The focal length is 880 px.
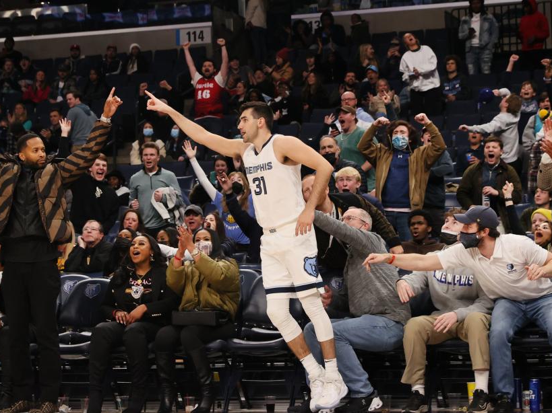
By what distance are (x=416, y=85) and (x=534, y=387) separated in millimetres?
6297

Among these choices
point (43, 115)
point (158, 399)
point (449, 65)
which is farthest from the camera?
point (43, 115)

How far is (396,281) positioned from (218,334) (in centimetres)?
132

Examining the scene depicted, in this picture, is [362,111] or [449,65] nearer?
[362,111]

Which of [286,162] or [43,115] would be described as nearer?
[286,162]

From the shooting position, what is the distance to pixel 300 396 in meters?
6.30

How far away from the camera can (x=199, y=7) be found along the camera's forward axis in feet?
53.2

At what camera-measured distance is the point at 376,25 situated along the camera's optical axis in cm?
1543

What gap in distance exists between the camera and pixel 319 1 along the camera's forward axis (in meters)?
15.5

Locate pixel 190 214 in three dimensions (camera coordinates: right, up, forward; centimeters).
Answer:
(-80, -7, 817)

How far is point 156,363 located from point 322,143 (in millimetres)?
2599

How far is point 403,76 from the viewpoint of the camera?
1157cm

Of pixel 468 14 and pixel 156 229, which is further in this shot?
pixel 468 14

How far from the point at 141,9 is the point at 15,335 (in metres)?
12.1

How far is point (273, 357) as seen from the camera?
6.50 meters

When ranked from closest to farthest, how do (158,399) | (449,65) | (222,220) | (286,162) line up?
(286,162) < (158,399) < (222,220) < (449,65)

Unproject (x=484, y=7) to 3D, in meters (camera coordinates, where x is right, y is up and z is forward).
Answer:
(3.08, 2.94, 13.02)

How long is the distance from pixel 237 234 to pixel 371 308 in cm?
266

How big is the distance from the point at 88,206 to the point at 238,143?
3.95 m

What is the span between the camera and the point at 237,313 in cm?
663

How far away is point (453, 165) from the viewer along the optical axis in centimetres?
1011

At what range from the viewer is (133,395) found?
6.11 metres

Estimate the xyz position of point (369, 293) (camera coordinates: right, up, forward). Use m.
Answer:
(0.64, -0.60, 6.08)
